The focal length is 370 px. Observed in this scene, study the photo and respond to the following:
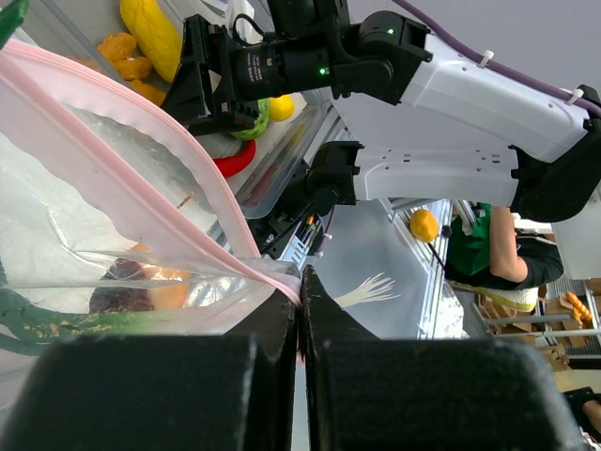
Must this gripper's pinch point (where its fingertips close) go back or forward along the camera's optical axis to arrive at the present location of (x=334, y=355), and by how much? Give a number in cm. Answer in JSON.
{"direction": "back", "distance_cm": 11.1}

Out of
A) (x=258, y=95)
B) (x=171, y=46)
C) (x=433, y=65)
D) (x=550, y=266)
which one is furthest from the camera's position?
(x=550, y=266)

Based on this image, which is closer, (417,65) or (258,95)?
(417,65)

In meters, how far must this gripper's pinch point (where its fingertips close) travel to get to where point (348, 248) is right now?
0.566

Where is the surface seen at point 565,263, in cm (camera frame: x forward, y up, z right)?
(98.1, -9.4, 70.8)

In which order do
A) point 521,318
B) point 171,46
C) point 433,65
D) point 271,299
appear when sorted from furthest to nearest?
point 521,318, point 171,46, point 433,65, point 271,299

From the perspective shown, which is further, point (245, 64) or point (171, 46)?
point (171, 46)

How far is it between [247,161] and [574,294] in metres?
4.320

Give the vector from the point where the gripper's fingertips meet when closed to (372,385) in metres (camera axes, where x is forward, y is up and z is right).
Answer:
(-0.118, 0.004, 0.008)

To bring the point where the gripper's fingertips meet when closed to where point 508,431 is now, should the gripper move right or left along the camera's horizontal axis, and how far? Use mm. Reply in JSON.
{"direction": "right", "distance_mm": 18}

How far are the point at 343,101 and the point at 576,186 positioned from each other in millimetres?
503

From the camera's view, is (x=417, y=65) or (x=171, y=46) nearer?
(x=417, y=65)

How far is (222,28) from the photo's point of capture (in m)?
0.375

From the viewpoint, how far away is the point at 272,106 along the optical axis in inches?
22.18

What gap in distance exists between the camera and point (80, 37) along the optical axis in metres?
0.406

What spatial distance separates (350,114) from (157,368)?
2.693 feet

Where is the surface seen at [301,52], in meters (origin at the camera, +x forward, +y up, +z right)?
(0.360, 0.174, -0.002)

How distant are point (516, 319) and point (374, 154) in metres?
3.820

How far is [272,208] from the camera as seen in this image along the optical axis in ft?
1.662

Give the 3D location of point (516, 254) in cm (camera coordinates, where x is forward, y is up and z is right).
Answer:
(124.8, -8.8, 72.7)

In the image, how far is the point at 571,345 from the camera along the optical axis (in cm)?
348.1

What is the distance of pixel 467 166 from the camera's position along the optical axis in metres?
0.438

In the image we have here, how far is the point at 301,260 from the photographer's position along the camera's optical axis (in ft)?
1.952

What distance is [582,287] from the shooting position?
3.769 metres

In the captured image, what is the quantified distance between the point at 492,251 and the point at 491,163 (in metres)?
0.977

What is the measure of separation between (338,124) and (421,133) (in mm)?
176

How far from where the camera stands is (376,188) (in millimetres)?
489
